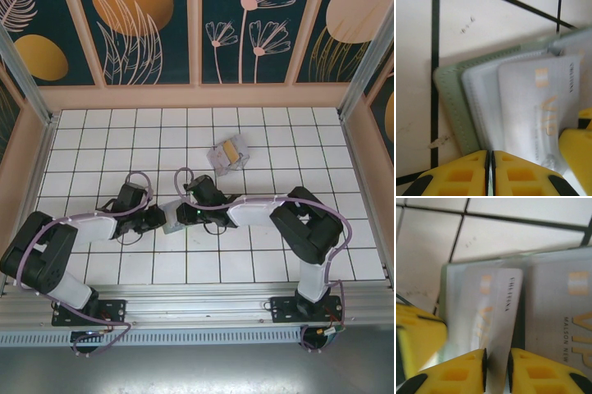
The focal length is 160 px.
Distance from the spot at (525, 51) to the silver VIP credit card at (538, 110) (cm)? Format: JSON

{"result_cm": 4.0}

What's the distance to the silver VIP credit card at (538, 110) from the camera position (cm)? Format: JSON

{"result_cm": 10.5}

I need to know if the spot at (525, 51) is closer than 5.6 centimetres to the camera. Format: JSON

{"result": false}

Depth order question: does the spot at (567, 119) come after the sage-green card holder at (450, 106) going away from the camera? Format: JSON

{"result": true}

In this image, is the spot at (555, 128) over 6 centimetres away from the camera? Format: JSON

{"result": true}

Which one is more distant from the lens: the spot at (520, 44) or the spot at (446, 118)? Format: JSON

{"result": "spot at (520, 44)"}

